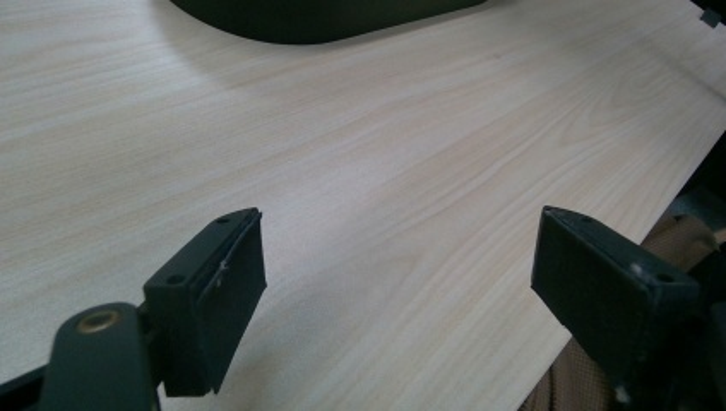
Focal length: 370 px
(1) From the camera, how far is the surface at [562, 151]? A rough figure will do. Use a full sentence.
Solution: The estimated depth of the surface at [562, 151] from the camera is 233 mm.
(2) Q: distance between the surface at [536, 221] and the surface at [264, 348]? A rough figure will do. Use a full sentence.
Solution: The surface at [536, 221] and the surface at [264, 348] are 149 mm apart.
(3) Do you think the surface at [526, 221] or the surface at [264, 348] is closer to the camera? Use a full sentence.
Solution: Of the surface at [526, 221] and the surface at [264, 348], the lower depth value goes to the surface at [264, 348].
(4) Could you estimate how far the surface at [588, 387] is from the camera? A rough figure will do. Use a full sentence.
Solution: The distance from the camera to the surface at [588, 387] is 206 mm.
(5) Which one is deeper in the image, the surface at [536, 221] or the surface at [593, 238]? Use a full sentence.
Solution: Comparing how far the surface at [593, 238] and the surface at [536, 221] are from the camera, the farther is the surface at [536, 221].
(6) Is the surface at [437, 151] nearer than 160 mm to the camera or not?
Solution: No.
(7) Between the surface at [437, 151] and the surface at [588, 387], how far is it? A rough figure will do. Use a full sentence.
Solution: Going straight from the surface at [588, 387] to the surface at [437, 151] covers 157 mm.
